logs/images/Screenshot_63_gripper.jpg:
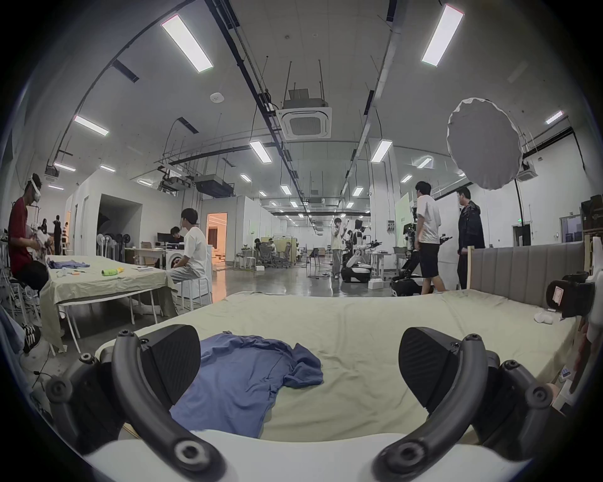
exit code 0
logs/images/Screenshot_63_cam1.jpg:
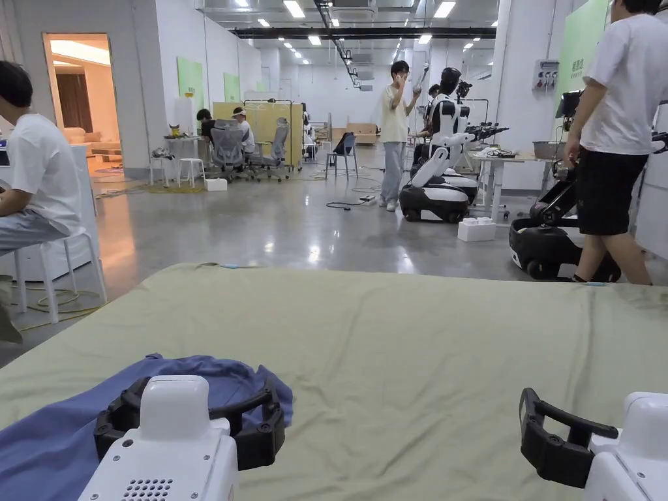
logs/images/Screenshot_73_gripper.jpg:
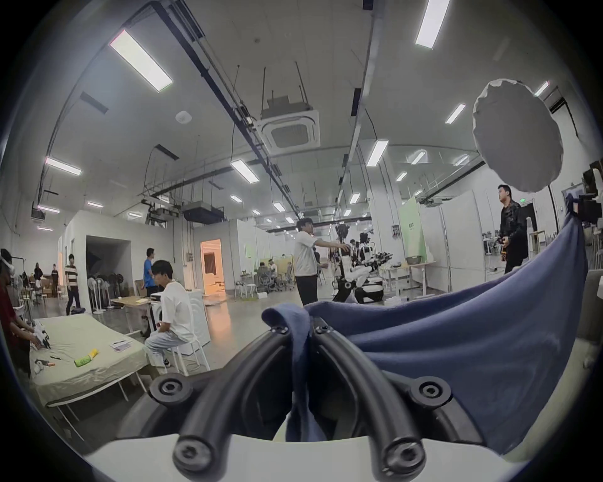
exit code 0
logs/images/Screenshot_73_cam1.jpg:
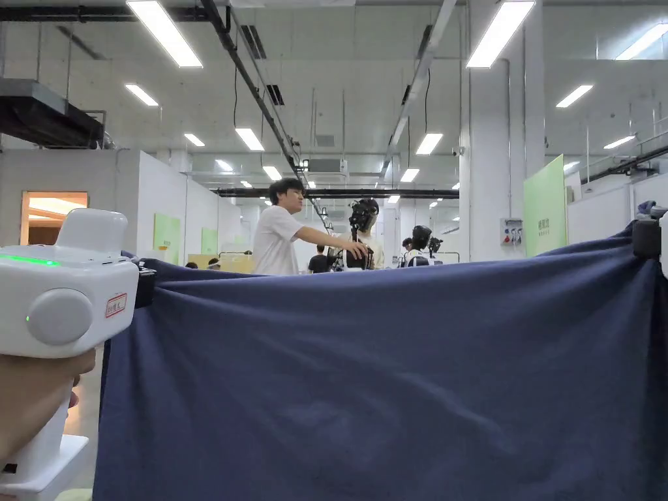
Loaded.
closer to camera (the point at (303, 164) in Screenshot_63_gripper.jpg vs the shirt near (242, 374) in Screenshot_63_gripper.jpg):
shirt near (242, 374) in Screenshot_63_gripper.jpg
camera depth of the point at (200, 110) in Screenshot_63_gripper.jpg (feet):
14
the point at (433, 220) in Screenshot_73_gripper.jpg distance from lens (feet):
10
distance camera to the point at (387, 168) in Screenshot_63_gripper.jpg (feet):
20
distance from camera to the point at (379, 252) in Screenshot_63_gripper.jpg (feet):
12
